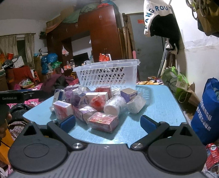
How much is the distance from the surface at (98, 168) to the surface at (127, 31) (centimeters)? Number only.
307
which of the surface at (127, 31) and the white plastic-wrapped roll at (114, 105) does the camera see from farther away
surface at (127, 31)
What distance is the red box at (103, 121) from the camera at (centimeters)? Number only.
21
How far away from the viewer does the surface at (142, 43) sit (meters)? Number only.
2.39
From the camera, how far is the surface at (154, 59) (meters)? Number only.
2.43
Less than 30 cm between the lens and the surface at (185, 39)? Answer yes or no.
no
